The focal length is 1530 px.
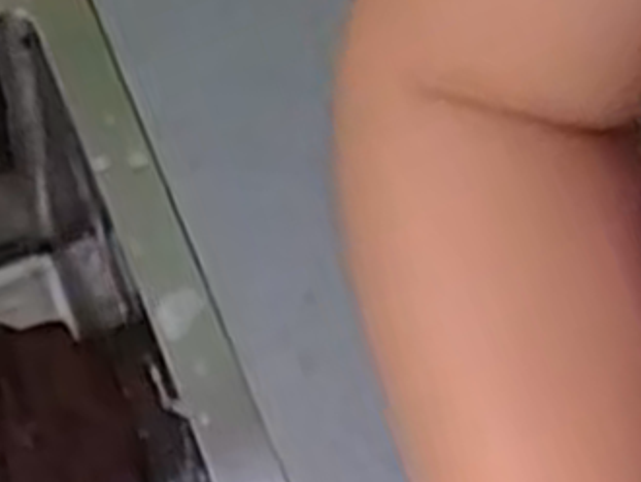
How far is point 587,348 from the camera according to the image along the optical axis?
0.366m

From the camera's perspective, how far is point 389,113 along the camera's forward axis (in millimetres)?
371

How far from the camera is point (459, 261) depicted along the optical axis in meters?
0.369

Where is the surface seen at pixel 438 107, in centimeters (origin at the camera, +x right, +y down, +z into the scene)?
(2.7, -3.1, 36.2)

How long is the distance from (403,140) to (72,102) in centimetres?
22.8

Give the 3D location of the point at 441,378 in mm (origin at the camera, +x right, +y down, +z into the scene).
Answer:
(30, 34, 386)

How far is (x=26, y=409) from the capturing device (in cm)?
68.7

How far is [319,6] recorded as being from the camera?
23.51 inches

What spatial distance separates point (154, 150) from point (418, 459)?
209mm

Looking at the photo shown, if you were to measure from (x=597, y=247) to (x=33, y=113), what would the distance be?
35.3 centimetres

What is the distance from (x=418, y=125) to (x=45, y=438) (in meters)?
0.371

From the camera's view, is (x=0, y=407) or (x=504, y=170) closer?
(x=504, y=170)

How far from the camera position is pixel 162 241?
0.547 meters

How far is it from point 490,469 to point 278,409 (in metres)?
0.152

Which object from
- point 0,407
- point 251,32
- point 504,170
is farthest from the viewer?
point 0,407

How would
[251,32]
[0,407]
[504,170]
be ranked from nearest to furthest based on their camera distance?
[504,170]
[251,32]
[0,407]

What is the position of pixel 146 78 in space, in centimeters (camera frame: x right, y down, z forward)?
(-6.7, -6.2, 58.5)

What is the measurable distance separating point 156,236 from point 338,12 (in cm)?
12.0

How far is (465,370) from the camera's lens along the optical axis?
14.87 inches

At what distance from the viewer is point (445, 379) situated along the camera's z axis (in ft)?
1.263

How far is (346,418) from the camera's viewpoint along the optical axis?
51.9 centimetres
